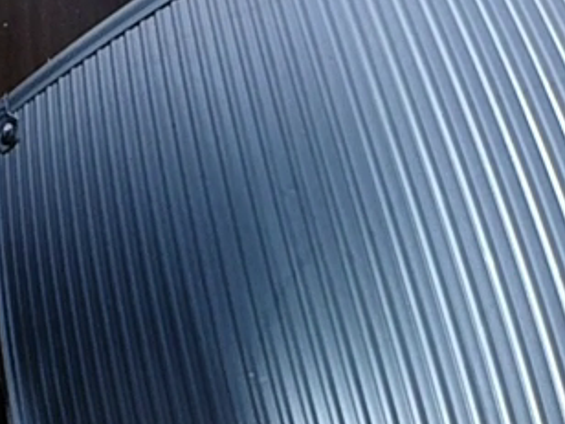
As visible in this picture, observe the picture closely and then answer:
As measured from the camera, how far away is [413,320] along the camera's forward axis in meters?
0.100

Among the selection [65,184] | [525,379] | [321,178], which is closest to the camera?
[525,379]

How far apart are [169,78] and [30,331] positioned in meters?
0.070

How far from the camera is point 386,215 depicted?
107mm

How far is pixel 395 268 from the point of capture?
0.104 metres

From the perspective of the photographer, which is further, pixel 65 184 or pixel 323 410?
pixel 65 184

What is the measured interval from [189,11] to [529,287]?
9.6cm

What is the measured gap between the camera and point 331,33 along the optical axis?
0.121m

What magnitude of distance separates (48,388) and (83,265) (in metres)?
0.031

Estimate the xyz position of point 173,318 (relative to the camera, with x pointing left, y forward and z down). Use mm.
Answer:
(22, 125, 21)

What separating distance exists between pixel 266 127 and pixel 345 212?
25 millimetres

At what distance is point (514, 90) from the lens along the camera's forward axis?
10.1 centimetres

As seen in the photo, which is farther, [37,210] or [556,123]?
[37,210]

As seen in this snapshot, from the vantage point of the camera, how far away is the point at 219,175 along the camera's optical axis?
0.412 feet

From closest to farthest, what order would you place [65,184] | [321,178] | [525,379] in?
[525,379] < [321,178] < [65,184]

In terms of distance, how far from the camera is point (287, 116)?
12.1 centimetres

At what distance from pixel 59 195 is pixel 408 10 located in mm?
92

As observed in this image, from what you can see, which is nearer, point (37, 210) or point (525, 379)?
point (525, 379)

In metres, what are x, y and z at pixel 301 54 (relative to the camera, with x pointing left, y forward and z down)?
(-0.003, 0.122, -0.032)

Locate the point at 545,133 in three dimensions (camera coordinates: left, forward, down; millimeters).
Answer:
(-43, 97, -14)

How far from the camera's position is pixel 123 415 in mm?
126

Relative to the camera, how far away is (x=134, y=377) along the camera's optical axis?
0.126 meters

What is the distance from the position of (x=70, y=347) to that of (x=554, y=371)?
10.5cm
